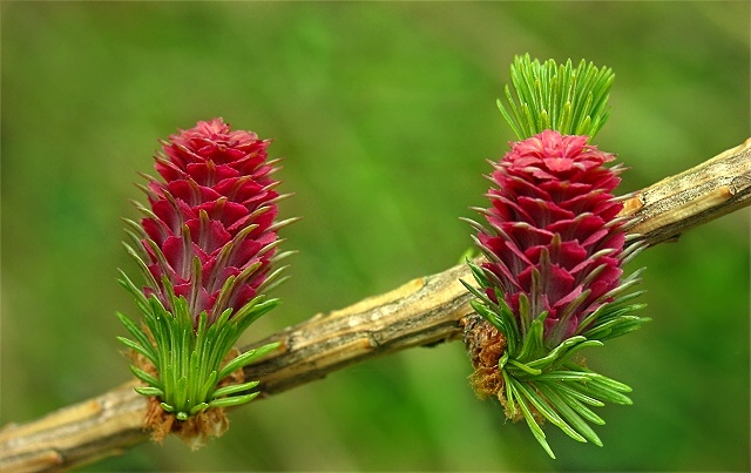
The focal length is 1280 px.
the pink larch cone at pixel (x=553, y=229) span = 1.9 centimetres
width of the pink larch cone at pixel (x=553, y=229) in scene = 1.3 centimetres
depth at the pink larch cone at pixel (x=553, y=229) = 11.2 centimetres
